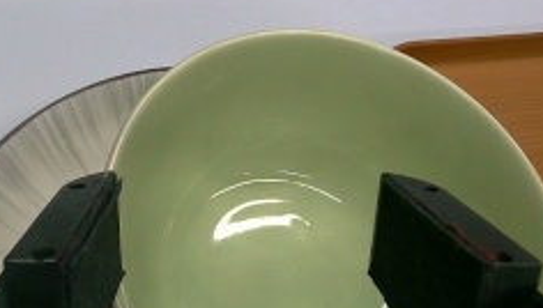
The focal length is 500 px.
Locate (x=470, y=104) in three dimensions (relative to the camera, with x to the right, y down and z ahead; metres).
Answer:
(0.058, -0.014, 0.159)

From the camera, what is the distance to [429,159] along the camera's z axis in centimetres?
17.1

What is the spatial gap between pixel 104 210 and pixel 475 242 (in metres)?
0.06

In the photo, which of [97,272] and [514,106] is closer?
[97,272]

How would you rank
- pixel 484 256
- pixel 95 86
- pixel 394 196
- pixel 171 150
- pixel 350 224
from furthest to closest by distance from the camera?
pixel 350 224, pixel 95 86, pixel 171 150, pixel 394 196, pixel 484 256

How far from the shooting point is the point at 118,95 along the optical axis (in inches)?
6.99

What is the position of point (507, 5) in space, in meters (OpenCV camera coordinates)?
(0.129, -0.082, 0.304)

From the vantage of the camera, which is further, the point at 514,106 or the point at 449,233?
the point at 514,106

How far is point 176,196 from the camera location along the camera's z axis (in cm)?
16.2

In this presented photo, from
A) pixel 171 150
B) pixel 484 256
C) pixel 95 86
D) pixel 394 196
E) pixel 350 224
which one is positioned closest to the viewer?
pixel 484 256

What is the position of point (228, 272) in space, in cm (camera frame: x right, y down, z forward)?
(-1.6, 4.2, 17.6)

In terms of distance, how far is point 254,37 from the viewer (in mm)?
148

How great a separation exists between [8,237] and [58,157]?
0.107 feet

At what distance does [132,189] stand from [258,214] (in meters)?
0.08

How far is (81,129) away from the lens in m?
0.17

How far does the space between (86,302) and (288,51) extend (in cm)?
10.4

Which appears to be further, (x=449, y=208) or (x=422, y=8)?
(x=422, y=8)

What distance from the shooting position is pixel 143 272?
14.5 centimetres

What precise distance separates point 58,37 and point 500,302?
201 millimetres

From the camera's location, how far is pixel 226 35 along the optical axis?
23.9 centimetres

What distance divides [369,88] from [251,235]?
67 millimetres

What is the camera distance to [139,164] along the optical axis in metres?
0.13

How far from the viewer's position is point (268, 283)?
180mm
